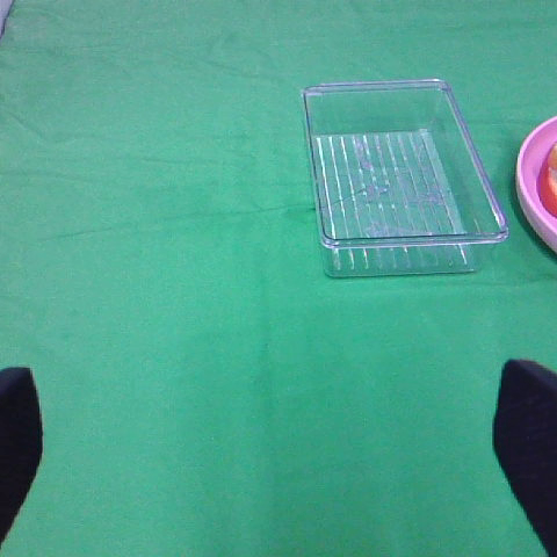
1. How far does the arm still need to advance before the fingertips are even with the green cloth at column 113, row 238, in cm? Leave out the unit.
34.8
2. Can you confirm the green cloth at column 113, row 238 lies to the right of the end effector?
No
